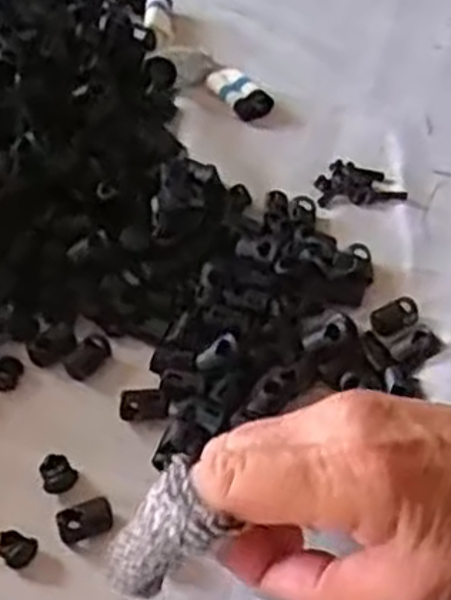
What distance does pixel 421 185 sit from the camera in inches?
18.41

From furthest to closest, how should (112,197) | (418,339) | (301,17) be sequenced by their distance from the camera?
(301,17)
(112,197)
(418,339)

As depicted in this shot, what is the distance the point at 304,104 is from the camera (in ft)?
1.706

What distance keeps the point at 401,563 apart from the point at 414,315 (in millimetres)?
149

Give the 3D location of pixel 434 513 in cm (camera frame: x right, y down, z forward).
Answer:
(6.0, 6.1, 26.0)

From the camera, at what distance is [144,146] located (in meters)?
0.471

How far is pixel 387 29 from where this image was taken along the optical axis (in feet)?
1.879

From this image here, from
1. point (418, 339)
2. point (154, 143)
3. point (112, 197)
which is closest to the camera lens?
point (418, 339)

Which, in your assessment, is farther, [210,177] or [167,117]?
[167,117]

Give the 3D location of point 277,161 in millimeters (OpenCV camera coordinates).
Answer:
(28, -72, 479)

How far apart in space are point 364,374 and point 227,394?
0.058m

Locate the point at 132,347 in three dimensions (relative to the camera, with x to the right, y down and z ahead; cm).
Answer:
(-4.0, 2.1, 40.8)

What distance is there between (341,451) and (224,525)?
3.9cm

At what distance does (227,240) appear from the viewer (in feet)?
1.389

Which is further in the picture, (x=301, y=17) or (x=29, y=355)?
(x=301, y=17)

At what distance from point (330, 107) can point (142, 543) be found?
1.023 ft

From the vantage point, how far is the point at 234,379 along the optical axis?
37.8 centimetres

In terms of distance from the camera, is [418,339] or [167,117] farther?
[167,117]

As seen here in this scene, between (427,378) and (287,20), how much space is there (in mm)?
296

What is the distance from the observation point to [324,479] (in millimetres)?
259

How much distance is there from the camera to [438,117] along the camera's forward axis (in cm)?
50.6

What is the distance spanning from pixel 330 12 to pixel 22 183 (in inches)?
10.40

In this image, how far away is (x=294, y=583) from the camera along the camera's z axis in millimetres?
290
